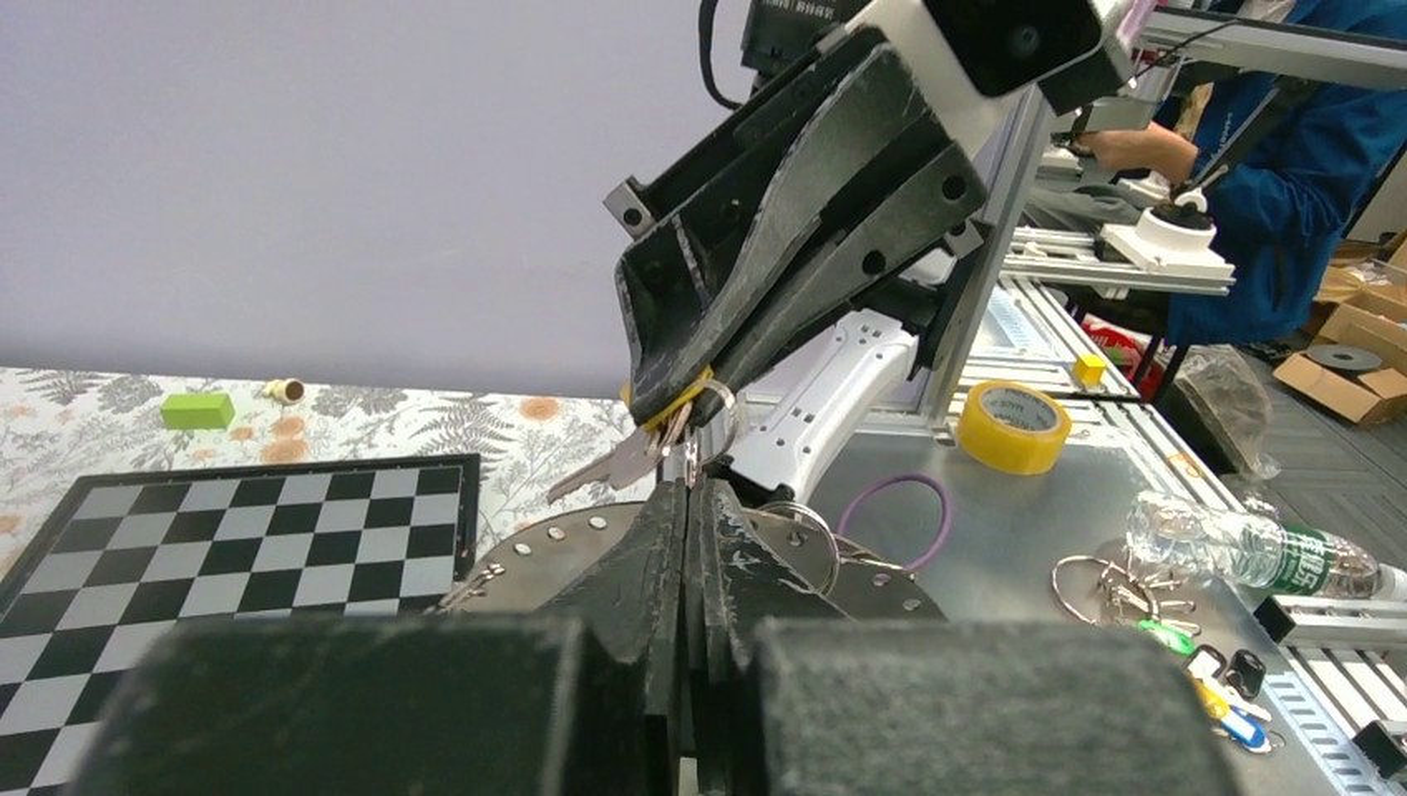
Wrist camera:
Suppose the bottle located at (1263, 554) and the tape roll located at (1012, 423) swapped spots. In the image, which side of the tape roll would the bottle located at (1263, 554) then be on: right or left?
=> Left.
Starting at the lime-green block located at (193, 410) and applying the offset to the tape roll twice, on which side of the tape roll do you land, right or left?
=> Right.
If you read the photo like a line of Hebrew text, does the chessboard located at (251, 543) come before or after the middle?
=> After.
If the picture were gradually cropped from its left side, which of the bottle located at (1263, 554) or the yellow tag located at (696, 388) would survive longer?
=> The bottle.
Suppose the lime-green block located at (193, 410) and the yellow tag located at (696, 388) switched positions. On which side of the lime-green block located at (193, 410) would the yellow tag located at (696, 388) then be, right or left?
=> Left.
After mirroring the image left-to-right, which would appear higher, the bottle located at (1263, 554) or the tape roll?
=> The tape roll.
